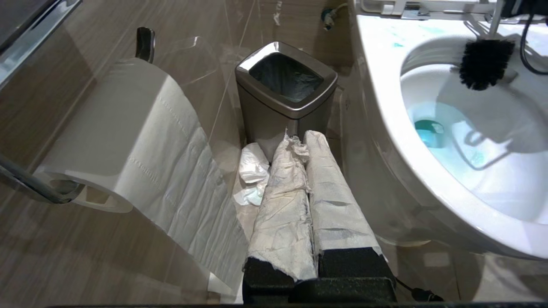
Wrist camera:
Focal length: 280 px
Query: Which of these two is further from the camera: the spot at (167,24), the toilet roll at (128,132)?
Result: The spot at (167,24) is further.
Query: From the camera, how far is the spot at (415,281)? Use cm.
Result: 75.4 centimetres, roughly.
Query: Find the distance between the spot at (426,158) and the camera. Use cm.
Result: Somewhere near 41.4 centimetres.
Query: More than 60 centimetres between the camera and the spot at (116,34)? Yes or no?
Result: No
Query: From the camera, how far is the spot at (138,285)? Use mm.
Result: Somewhere near 387 millimetres.
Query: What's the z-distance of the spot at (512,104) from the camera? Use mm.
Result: Roughly 579 millimetres.
